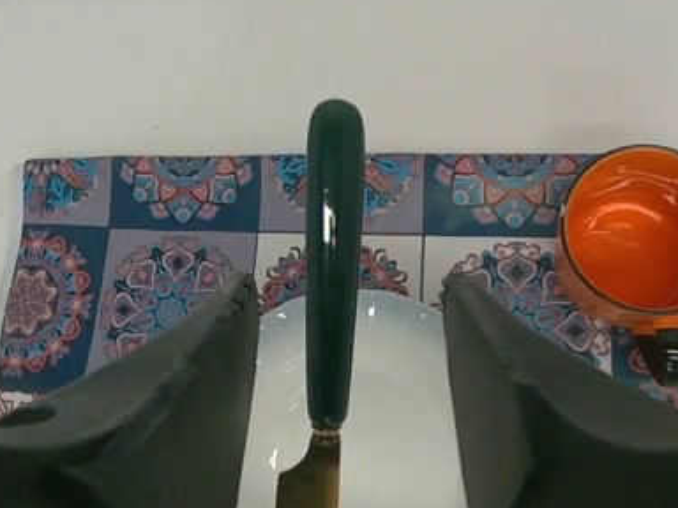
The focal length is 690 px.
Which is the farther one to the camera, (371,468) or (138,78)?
(138,78)

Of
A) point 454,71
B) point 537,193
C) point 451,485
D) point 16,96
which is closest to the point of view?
point 451,485

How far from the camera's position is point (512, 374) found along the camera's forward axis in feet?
0.30

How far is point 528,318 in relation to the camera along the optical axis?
42.6cm

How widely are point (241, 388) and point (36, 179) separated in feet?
1.52

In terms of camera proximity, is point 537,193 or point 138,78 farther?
point 138,78

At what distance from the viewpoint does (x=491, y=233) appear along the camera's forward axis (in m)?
0.44

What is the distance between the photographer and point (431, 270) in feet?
1.47

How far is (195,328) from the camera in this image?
110mm

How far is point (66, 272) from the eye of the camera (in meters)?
0.51

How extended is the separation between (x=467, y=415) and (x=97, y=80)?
50.1 centimetres

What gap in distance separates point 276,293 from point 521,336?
36.9 centimetres

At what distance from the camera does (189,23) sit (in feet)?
1.76

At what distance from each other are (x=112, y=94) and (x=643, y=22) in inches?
15.65

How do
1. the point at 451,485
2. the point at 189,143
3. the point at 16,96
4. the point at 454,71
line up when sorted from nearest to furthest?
1. the point at 451,485
2. the point at 454,71
3. the point at 189,143
4. the point at 16,96

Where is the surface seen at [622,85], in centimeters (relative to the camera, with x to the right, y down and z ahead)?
(18.9, -11.2, 44.5)

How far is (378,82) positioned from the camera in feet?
1.59

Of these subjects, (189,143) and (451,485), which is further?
(189,143)

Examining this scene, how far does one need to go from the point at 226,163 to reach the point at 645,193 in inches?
10.99

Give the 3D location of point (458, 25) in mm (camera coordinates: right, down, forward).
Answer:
(86, -165, 482)

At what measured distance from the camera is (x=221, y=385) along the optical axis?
11.0 cm

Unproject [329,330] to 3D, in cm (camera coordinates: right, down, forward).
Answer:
(-0.2, 1.7, 15.7)

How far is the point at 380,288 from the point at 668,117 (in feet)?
0.71
